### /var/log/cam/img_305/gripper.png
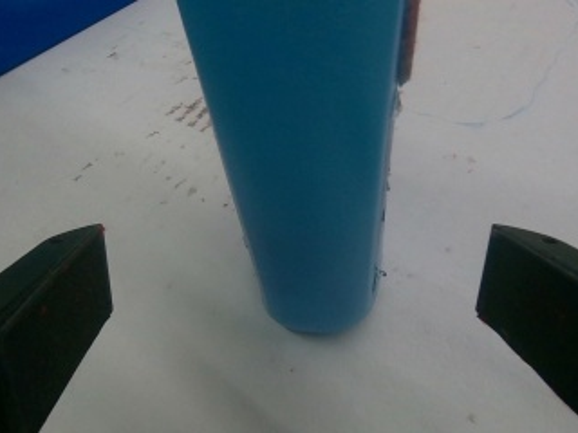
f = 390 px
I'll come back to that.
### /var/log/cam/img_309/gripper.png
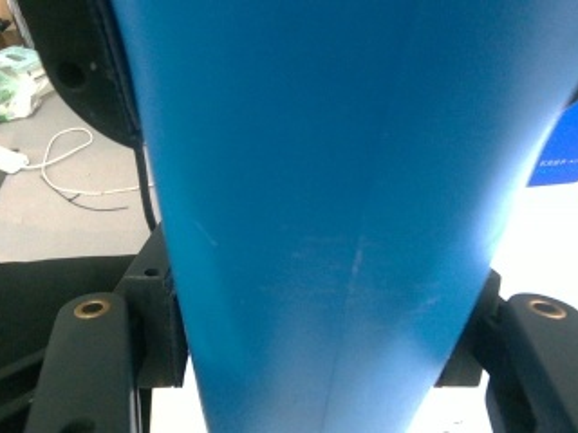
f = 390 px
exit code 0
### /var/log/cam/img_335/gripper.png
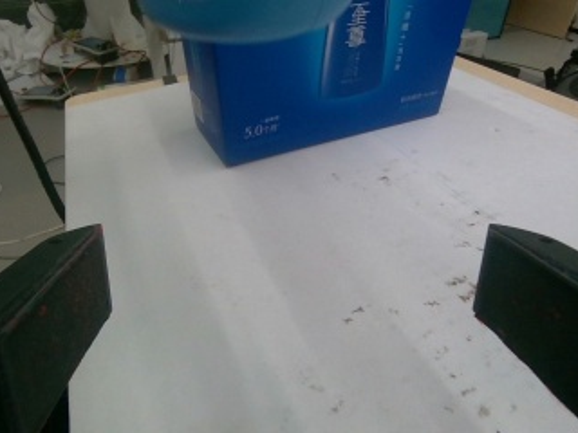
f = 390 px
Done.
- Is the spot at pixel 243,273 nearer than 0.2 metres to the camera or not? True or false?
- False
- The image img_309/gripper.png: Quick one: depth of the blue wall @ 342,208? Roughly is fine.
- 0.05 metres
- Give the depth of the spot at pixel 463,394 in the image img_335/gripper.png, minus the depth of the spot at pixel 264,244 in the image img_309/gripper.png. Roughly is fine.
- 0.19 metres
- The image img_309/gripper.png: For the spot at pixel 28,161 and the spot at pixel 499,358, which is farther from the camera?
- The spot at pixel 28,161
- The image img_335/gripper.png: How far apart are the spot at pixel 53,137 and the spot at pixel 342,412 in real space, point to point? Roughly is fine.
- 2.45 metres
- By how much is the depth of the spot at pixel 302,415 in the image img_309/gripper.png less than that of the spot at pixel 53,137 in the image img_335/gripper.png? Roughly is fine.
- 2.09 metres
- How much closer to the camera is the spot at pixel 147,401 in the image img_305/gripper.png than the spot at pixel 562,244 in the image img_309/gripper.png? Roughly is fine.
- 0.06 metres
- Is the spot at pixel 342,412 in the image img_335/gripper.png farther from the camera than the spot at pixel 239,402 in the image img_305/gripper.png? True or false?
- True
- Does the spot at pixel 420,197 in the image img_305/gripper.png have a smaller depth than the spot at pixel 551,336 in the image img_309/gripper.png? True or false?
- False
